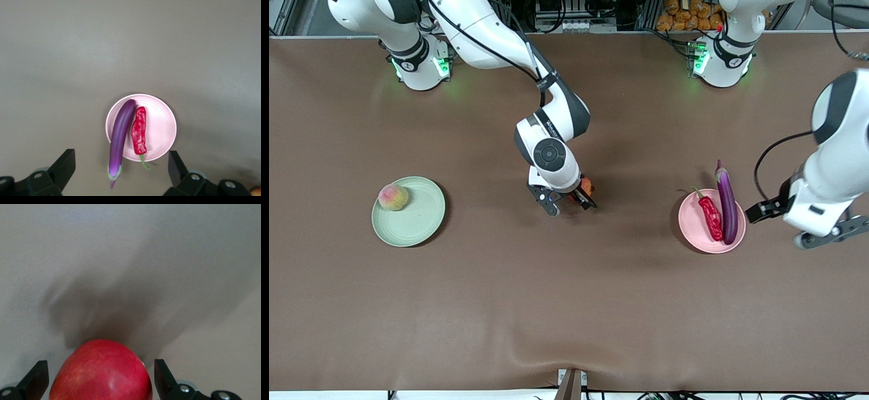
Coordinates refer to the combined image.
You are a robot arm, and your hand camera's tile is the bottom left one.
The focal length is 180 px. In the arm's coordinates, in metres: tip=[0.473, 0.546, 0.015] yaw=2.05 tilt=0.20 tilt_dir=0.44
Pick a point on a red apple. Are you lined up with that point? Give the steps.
Red apple: at (100, 377)
Where the gripper would land: (102, 355)
Gap right in the picture ≈ 0.003 m
Gap up in the picture ≈ 0.025 m, ignoring height (the point only appears below the landing spot because of the viewpoint)
Picture right, in the arm's axes = (cos(yaw), sin(yaw)) = (cos(2.05), sin(2.05)) = (-0.461, 0.887)
Picture up, in the arm's axes = (-sin(yaw), cos(yaw)) = (-0.887, -0.461)
Move = gap right · picture right + gap up · picture up = 0.003 · (-0.461, 0.887) + 0.025 · (-0.887, -0.461) = (-0.024, -0.009) m
Target = tip + move = (0.473, 0.546) + (-0.024, -0.009) = (0.449, 0.537) m
Distance to move = √((-0.024)² + (-0.009)²) = 0.026 m
Lined up (within 0.02 m)? 0.026 ≥ 0.02, so no
